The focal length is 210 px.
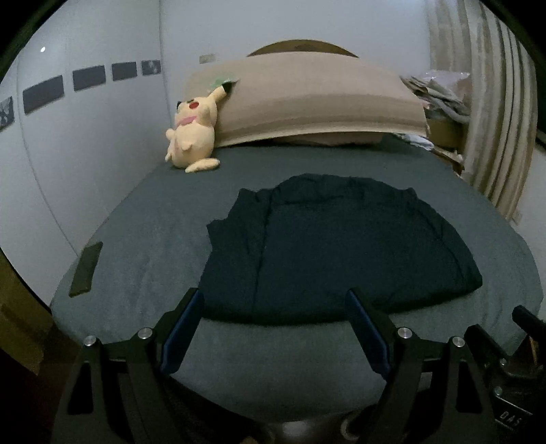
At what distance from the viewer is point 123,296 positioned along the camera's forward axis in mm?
300

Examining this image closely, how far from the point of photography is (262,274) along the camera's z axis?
0.304 m

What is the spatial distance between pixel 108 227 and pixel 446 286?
2.579ft

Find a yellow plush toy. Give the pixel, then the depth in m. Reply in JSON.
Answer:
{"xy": [192, 135], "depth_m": 0.628}

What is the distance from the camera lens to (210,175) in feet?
2.102

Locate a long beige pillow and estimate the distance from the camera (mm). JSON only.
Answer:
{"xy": [307, 99], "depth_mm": 694}

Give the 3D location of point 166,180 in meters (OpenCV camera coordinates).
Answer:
(-0.363, -0.186, 0.647)

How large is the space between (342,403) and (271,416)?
8.4cm

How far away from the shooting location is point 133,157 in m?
1.349

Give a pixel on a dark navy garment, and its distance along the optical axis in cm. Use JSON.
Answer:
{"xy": [341, 246], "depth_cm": 33.9}

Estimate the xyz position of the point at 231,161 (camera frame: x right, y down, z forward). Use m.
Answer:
(-0.147, -0.264, 0.723)

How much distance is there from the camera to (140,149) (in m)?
1.410

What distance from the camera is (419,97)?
3.468 ft

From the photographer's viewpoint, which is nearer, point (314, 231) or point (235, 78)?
point (314, 231)

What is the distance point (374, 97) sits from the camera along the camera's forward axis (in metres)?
0.652

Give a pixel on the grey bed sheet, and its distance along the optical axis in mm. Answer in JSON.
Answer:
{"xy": [143, 239], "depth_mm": 418}

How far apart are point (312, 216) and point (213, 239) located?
0.194 meters

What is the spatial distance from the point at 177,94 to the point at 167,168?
58.46 inches

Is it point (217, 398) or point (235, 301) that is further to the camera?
point (235, 301)

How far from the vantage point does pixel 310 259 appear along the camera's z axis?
321 mm

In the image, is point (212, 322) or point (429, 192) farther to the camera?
point (429, 192)
